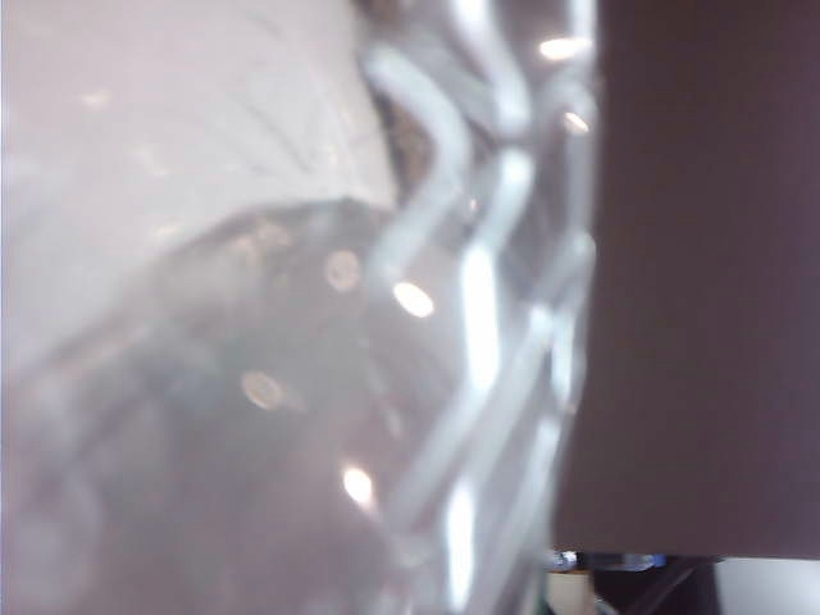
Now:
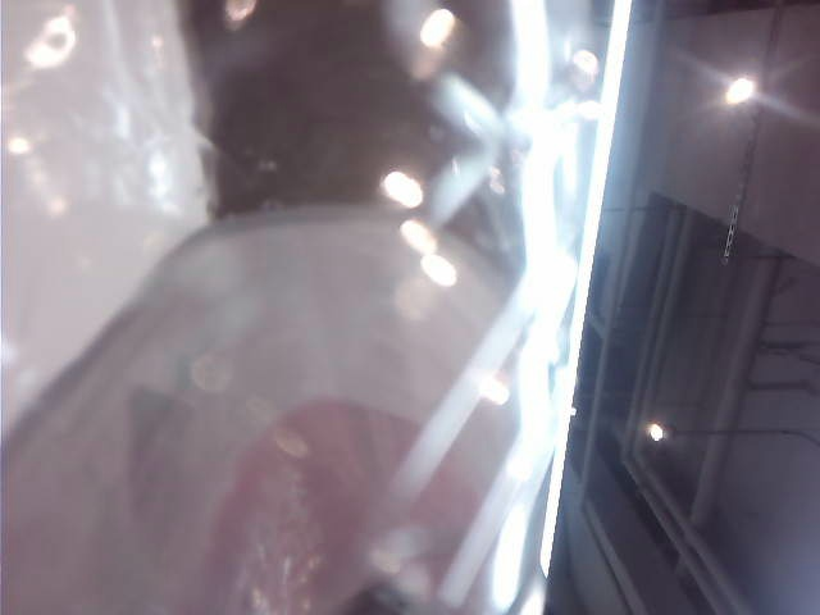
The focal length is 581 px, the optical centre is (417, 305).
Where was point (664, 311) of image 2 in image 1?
out of view
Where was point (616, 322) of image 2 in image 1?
out of view
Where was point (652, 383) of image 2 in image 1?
out of view
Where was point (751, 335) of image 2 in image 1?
out of view
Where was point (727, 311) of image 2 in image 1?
out of view
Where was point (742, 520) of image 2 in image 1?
out of view
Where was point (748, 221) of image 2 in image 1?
out of view
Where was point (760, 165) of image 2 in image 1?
out of view
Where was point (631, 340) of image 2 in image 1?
out of view
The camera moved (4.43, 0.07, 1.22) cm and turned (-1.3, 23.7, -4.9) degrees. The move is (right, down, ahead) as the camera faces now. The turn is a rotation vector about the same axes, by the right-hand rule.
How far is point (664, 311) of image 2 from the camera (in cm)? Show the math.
Match in image 1: out of view, so can't triangulate
Depth by eye ≈ 332.7 cm
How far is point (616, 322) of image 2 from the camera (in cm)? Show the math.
Match in image 1: out of view, so can't triangulate
Depth by eye ≈ 349.7 cm
